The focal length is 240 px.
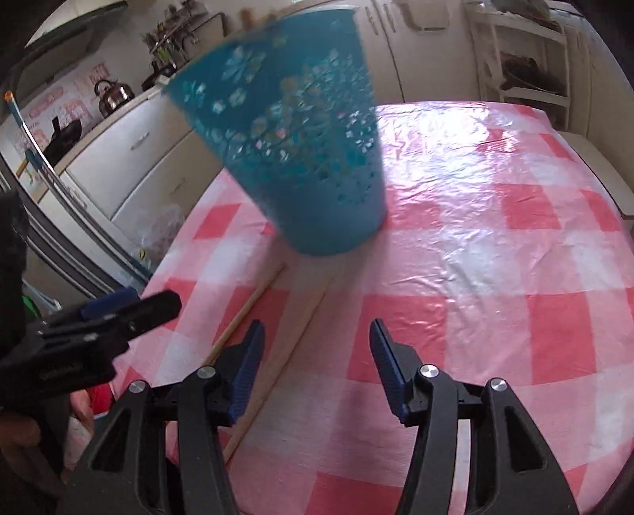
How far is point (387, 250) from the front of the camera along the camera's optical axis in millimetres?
171

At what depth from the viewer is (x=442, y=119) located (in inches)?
9.87

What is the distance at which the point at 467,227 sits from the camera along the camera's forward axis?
15.6 centimetres

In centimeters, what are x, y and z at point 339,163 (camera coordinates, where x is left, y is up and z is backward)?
(-1.2, 5.6, -12.5)

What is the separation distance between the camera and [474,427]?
0.061 metres

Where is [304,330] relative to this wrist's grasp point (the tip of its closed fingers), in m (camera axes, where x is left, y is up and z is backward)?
(0.009, -0.006, -0.026)

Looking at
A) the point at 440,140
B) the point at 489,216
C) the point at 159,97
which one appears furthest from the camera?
the point at 159,97

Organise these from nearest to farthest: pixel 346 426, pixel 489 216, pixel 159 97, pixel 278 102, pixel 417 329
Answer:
pixel 278 102 < pixel 346 426 < pixel 417 329 < pixel 489 216 < pixel 159 97

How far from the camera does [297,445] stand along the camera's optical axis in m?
0.109

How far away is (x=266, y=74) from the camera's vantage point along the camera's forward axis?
0.250 feet

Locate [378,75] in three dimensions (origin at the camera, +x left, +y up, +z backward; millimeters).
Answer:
(-262, 810, -780)

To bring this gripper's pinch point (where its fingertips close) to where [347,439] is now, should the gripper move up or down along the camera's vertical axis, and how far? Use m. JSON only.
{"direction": "down", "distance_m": 0.056}

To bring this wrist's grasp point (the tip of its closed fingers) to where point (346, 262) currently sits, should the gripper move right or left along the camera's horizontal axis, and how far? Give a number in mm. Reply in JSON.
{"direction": "right", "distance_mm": 21}

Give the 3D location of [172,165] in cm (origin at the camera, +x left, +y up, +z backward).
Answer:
(75.3, 52.0, -103.4)

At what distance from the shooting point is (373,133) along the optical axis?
0.129 m

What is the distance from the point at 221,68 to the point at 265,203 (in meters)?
0.092

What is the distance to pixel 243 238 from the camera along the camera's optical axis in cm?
23.8

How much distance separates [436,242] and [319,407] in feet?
0.438

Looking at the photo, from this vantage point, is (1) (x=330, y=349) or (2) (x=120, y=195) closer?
(1) (x=330, y=349)

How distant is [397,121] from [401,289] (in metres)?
0.259

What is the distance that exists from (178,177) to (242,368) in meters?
1.317

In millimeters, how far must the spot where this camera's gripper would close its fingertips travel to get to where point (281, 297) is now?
58

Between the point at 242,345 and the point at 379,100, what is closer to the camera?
the point at 242,345

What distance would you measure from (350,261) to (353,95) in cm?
11.3

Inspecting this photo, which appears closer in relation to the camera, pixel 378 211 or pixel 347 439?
pixel 347 439

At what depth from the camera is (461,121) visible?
0.235 m

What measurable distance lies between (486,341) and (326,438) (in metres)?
0.103
